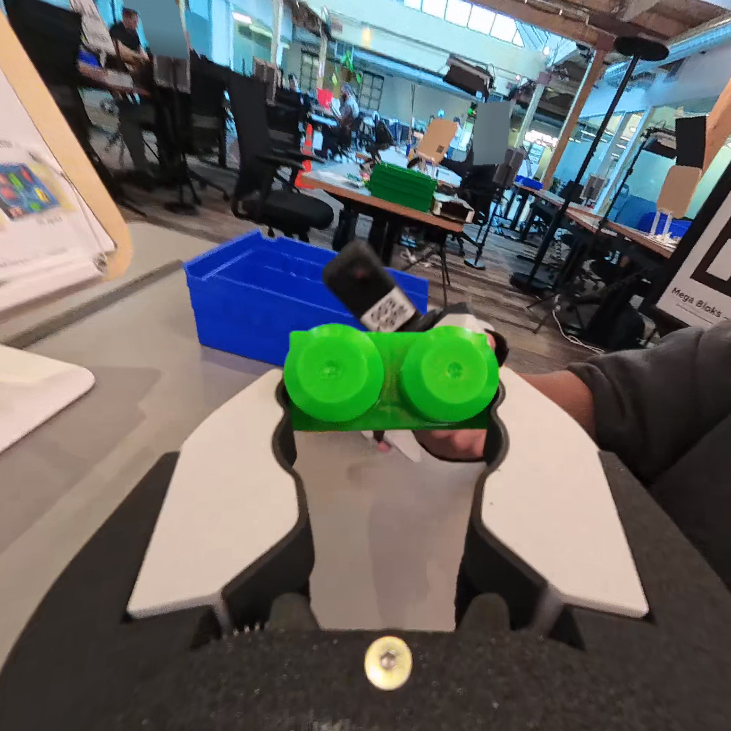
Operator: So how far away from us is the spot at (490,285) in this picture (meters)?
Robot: 3.655 m
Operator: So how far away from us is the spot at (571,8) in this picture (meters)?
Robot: 5.077 m
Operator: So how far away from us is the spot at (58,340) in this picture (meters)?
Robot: 0.457 m
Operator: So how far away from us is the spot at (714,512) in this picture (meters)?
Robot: 0.328 m
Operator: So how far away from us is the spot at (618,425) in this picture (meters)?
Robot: 0.437 m
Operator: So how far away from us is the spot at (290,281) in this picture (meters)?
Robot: 0.646 m
